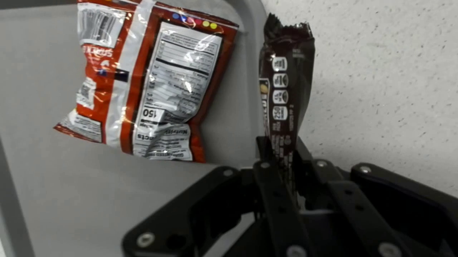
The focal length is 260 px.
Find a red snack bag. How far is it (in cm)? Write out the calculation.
Location: (156, 45)
Opposite edges: (86, 63), (213, 95)
Apparent span = sqrt((213 - 86)^2 + (95 - 63)^2) = 131 px
Physical span ≈ 10.4 cm
Distance from the camera = focal length * physical span / apparent span = 260 * 10.4 / 131 = 20.6 cm
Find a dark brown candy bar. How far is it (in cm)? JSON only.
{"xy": [287, 56], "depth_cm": 12.3}
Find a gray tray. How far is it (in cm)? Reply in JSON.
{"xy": [91, 188], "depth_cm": 28.7}
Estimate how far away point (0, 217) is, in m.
0.28
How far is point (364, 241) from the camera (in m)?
0.07
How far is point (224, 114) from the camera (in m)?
0.26
